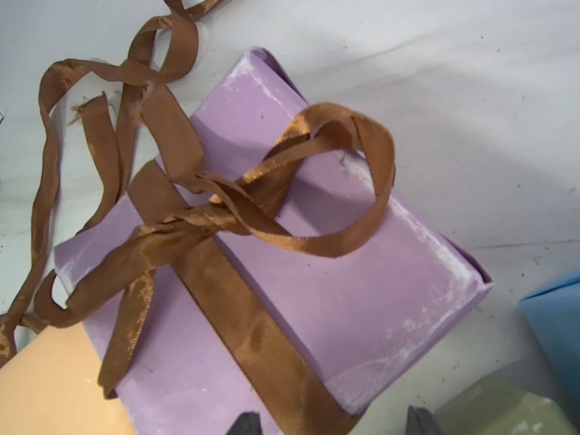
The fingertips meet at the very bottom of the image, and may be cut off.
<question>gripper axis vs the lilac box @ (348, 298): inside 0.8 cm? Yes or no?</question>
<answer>no</answer>
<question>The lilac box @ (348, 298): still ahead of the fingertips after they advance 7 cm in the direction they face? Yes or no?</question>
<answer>no</answer>
